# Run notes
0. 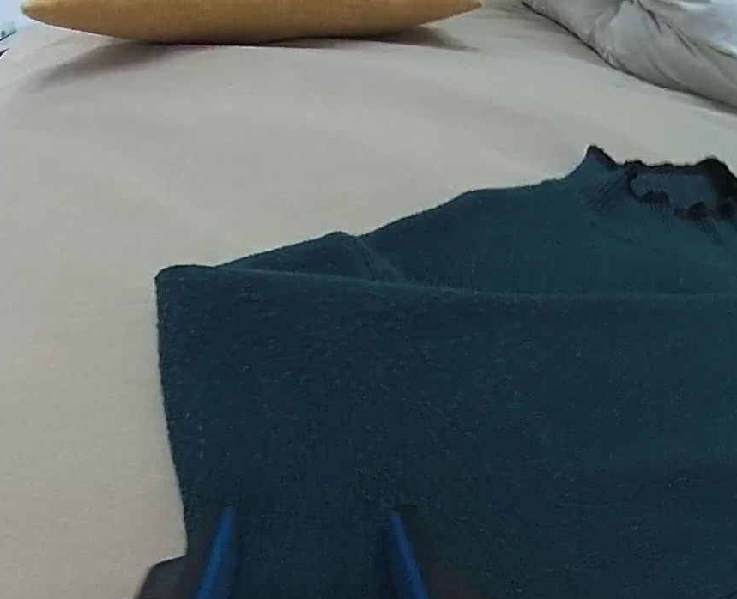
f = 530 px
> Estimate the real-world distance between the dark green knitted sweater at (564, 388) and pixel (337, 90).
25.9cm.
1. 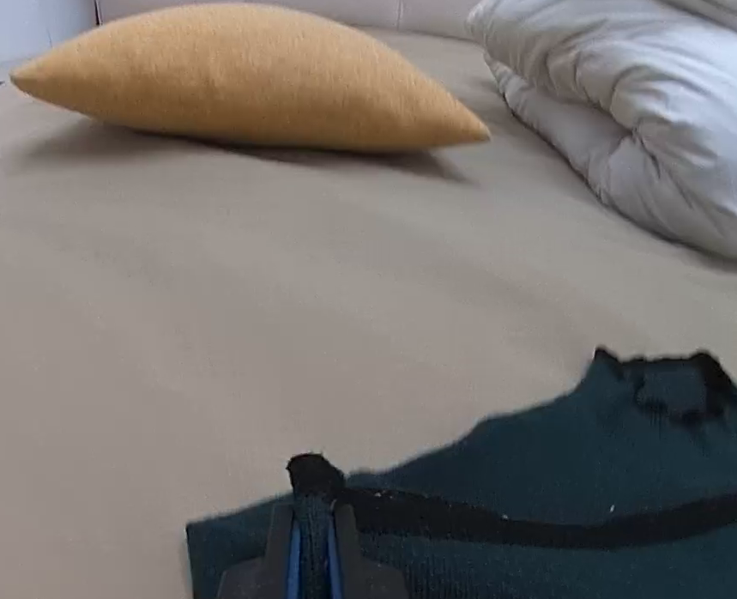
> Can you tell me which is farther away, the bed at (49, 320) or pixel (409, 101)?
Pixel (409, 101).
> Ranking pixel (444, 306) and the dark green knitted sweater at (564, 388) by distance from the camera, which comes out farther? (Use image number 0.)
Pixel (444, 306).
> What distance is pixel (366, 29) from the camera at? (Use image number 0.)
44.5cm.
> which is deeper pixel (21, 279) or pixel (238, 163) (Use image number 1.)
Pixel (238, 163).
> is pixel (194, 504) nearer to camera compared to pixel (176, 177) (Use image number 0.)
Yes.
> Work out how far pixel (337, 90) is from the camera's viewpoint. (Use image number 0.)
33.1cm.
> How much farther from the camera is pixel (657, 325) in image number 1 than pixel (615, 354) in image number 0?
16.3cm.
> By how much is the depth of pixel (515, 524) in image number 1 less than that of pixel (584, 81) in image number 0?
22.2cm.
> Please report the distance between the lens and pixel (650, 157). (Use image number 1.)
44.5cm.
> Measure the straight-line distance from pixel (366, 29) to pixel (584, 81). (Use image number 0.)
19.7cm.
